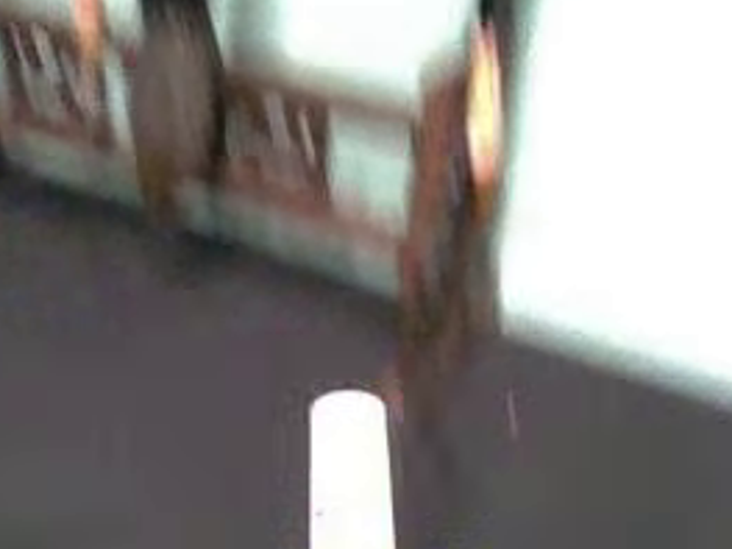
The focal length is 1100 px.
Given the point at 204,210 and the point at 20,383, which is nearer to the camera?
the point at 20,383

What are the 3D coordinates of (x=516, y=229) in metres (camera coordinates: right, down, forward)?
(0.056, -0.017, 0.415)

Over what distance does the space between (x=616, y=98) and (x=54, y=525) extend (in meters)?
0.229

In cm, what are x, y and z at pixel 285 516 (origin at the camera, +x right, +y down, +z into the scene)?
(-2.6, 7.6, 34.2)

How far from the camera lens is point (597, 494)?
1.182ft

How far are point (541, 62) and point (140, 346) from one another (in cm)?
17.7

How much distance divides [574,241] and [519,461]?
0.086 metres

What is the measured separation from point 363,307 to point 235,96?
10.5 cm

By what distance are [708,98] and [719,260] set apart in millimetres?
59

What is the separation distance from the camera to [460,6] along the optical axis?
1.265ft

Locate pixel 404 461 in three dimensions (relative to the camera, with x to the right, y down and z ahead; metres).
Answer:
(0.013, 0.062, 0.367)

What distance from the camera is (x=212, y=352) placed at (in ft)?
1.333

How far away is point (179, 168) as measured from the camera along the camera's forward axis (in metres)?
0.372

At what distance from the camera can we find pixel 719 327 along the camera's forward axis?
397 mm

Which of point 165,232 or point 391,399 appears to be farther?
point 165,232

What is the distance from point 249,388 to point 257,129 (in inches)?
3.62

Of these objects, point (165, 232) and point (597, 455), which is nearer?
point (597, 455)

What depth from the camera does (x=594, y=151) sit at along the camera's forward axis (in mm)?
387

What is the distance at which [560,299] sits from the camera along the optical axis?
0.420 metres

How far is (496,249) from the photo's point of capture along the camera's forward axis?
423 mm

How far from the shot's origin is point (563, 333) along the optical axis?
1.403ft
